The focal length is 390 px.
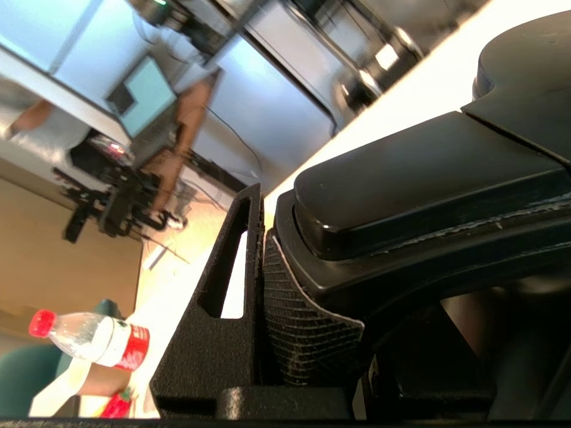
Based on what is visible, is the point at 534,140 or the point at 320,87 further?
the point at 320,87

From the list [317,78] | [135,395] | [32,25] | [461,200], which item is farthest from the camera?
[317,78]

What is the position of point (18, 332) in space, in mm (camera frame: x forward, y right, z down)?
(2051, -1476, 658)

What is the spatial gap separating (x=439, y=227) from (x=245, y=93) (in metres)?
1.810

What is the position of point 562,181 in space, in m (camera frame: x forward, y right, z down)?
(0.066, 0.046, -0.005)

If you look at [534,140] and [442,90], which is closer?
[534,140]

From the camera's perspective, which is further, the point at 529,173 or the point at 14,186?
the point at 14,186

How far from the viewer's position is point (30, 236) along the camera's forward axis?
94.43 inches

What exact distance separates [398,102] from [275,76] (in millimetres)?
1312

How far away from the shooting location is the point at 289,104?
1.849 m

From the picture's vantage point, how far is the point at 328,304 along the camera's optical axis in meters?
0.066

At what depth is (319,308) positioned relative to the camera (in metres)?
0.068

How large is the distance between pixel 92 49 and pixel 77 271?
163.7cm

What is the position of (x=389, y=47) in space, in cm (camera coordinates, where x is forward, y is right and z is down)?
(118.0, 31.3, -50.1)

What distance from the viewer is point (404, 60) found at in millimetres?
1156

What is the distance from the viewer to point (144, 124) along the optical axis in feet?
4.831

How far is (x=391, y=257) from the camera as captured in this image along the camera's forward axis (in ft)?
0.218

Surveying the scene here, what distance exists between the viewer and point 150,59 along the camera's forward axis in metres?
1.387

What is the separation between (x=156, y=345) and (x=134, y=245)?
2632 millimetres

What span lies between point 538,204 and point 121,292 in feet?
9.705

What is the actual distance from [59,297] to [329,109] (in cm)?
196.7

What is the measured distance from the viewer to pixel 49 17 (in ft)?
4.383

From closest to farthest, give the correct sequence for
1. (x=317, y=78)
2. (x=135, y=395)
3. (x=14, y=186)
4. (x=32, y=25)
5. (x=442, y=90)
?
(x=442, y=90) < (x=135, y=395) < (x=32, y=25) < (x=317, y=78) < (x=14, y=186)
